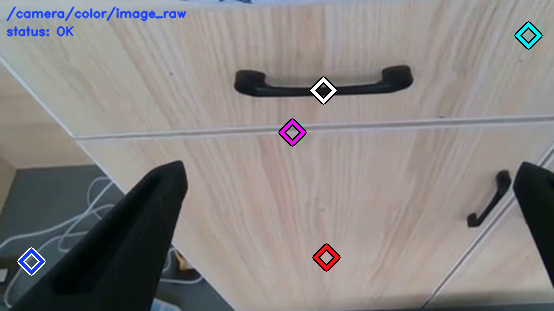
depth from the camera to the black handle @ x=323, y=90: 314 millimetres
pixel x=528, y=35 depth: 279 millimetres
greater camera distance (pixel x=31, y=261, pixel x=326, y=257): Pixel x=31, y=261
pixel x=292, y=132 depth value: 384 millimetres
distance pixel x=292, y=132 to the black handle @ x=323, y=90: 78 millimetres
